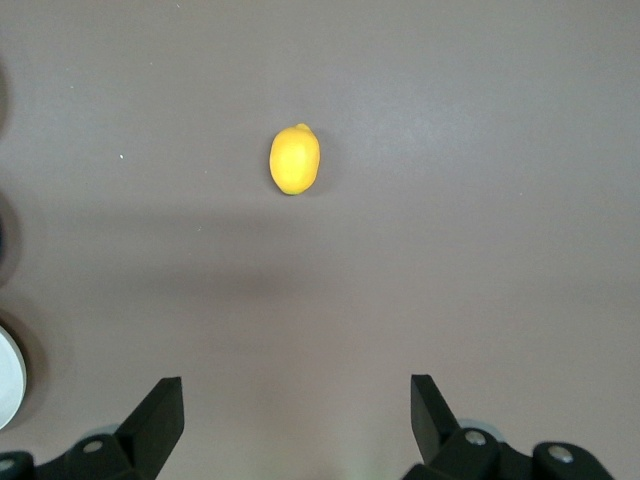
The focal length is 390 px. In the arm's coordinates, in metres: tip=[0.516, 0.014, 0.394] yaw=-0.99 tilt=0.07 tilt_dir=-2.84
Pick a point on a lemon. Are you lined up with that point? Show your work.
Lemon: pixel (294, 160)
Going straight down, the gripper lands at: (317, 232)
Error right in the picture ~ -0.026 m
Error up in the picture ~ 0.101 m
Picture right, in the arm's axes = (cos(yaw), sin(yaw)) = (cos(-0.99), sin(-0.99)) = (0.549, -0.836)
Picture up, in the arm's axes = (-sin(yaw), cos(yaw)) = (0.836, 0.549)
Move = error right * picture right + error up * picture up = -0.026 * (0.549, -0.836) + 0.101 * (0.836, 0.549) = (0.070, 0.077) m
Goal = tip + move = (0.516, 0.014) + (0.070, 0.077) = (0.586, 0.091) m
Distance to move = sqrt(0.070**2 + 0.077**2) = 0.104 m
Lined up (within 0.02 m)? 0.104 >= 0.02, so no
